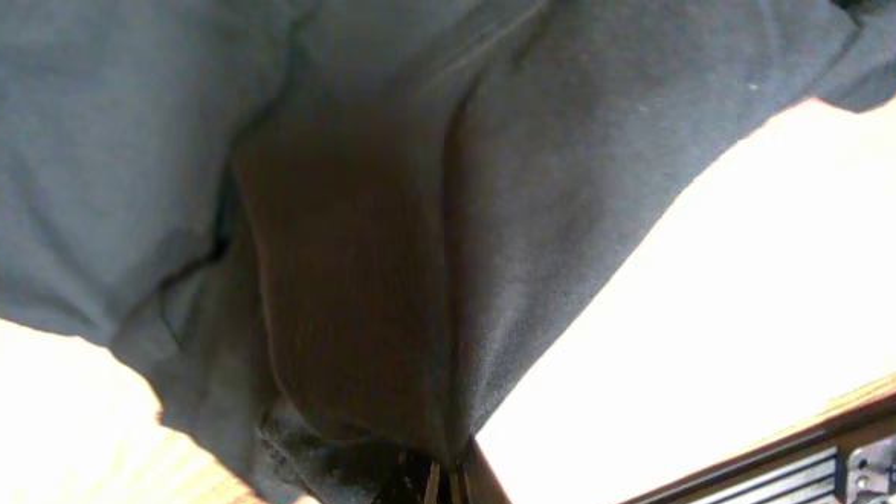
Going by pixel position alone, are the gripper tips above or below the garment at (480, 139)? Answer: In the photo, the gripper tips are below the garment at (480, 139).
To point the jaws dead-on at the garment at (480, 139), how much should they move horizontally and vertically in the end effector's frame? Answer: Move the gripper 1.4 cm to the right and 3.4 cm up.
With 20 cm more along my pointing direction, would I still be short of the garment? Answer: no
